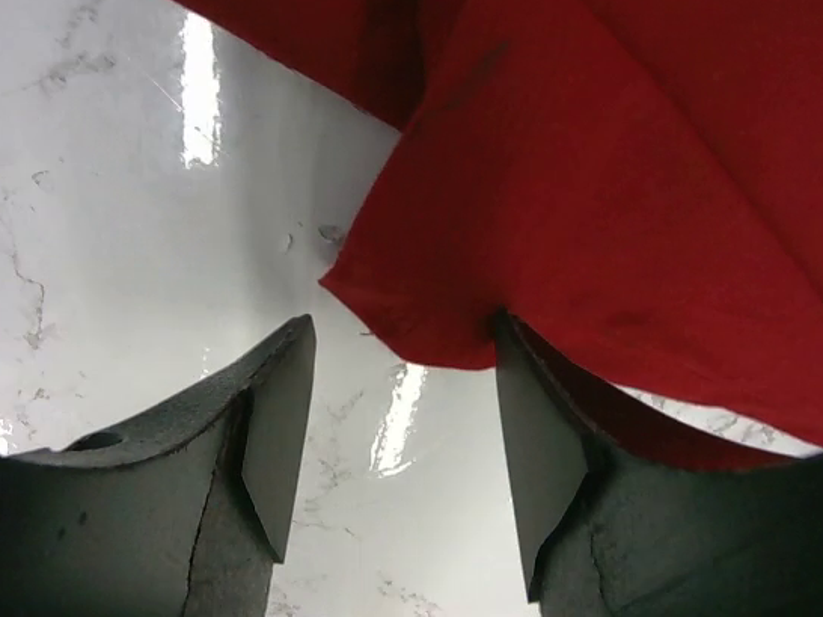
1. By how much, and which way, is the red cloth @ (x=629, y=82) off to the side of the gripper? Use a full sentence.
Laterally, the red cloth lies away from the gripper tips by 51 mm right.
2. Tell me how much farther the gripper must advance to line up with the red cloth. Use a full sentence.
Looking down the gripper's axis, the fingertips are behind the red cloth by 32 mm.
